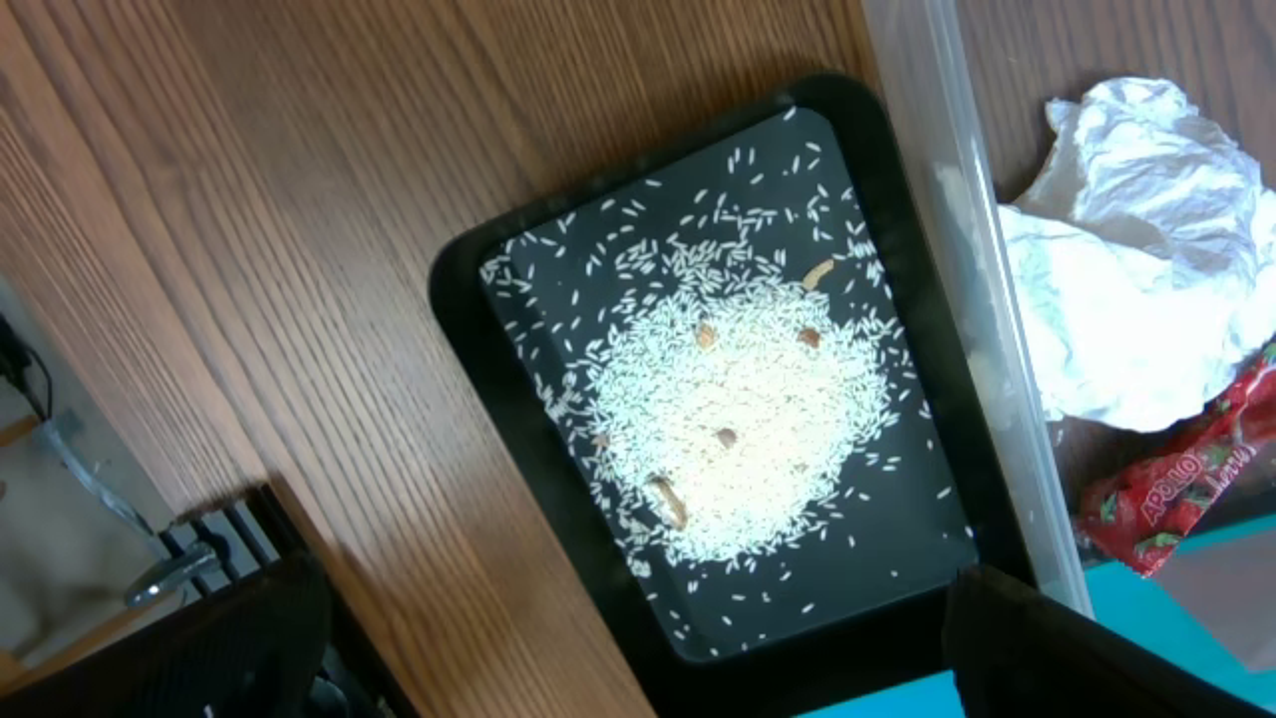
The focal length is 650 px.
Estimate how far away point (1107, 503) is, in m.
0.284
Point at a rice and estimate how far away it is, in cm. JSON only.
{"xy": [728, 407], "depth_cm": 30.6}
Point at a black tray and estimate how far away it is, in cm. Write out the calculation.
Location: (499, 300)
Endpoints: (549, 520), (955, 337)
Size in pixels = √((955 - 549)² + (520 - 337)²) = 445 px
True size ≈ 20.8 cm
Distance from the camera = focal length · true size / size in pixels = 650 · 20.8 / 445 = 30.4 cm
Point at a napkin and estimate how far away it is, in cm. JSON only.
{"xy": [1127, 238], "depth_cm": 22.5}
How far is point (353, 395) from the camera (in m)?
0.320
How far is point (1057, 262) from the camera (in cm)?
22.2
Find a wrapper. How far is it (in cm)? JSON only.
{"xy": [1177, 489], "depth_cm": 26.6}
